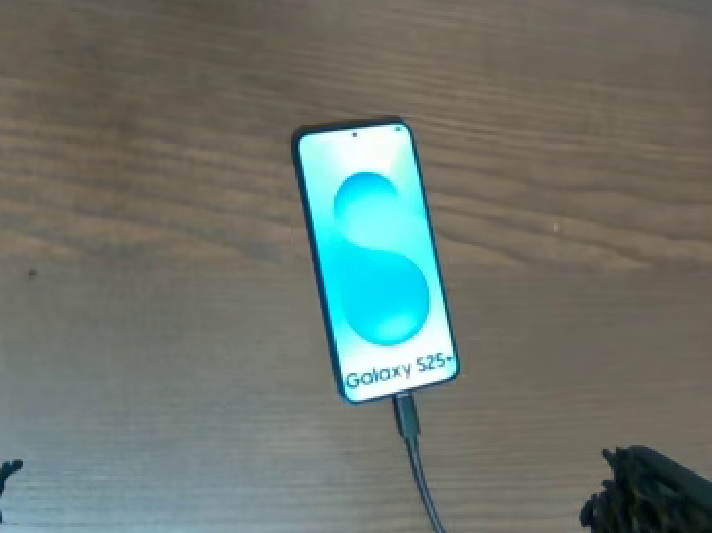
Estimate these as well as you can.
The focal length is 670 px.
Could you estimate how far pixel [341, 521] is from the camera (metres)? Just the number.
0.376

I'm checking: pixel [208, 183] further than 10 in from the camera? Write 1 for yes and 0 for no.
1

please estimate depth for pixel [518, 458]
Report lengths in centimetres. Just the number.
42.2

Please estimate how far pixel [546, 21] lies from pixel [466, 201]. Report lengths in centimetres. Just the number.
14.6

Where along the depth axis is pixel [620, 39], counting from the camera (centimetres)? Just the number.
48.7

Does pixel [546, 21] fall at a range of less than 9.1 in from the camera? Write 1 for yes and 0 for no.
0

